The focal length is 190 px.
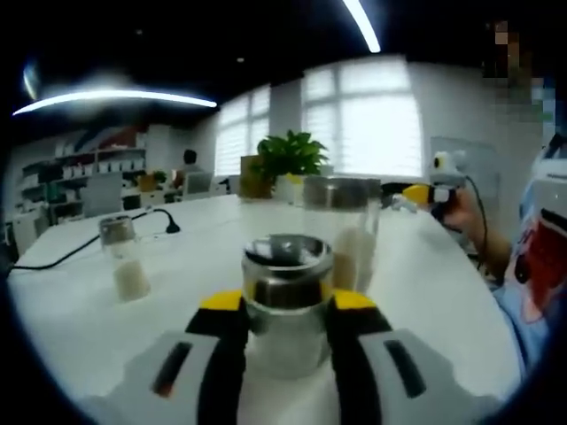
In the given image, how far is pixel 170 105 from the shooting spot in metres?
3.33

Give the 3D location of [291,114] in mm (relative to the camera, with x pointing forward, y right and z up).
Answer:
(2699, 49, 1542)

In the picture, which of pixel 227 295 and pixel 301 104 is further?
pixel 301 104

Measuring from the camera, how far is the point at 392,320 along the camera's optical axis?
12.5 cm

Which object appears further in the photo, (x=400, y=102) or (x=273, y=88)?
(x=273, y=88)

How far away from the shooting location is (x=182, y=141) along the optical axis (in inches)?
175.85

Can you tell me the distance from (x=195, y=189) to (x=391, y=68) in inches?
126.61

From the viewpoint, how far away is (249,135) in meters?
3.30

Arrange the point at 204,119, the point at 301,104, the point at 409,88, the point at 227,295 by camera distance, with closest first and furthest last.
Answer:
the point at 227,295 < the point at 409,88 < the point at 301,104 < the point at 204,119

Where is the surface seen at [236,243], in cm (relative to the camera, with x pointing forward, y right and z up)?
(33.0, -9.6, -6.2)

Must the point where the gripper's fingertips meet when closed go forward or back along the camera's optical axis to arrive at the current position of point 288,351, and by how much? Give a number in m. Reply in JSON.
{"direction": "back", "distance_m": 0.048}

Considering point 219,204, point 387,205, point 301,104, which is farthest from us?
point 301,104

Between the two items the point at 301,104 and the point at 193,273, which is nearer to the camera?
the point at 193,273

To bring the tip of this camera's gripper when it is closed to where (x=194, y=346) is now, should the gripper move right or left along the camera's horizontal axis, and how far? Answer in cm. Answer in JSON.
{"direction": "left", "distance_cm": 3.5}

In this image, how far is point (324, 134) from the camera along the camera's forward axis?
2449 mm

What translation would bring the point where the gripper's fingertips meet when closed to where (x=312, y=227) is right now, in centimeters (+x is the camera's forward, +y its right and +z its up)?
(1.5, 2.0, 3.7)

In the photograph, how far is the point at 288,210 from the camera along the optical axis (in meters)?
0.68

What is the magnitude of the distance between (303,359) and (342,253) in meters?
0.08

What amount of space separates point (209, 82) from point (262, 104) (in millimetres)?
1179

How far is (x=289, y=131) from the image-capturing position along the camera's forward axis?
947 millimetres

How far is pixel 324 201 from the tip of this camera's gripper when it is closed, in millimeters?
65

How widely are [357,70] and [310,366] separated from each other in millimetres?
2976

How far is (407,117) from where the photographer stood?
68.66 inches

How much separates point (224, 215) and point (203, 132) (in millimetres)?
4769

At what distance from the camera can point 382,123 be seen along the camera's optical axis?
6.408ft

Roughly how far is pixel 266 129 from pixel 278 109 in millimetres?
433

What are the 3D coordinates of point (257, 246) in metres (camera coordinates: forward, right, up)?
(0.083, -0.014, -0.017)
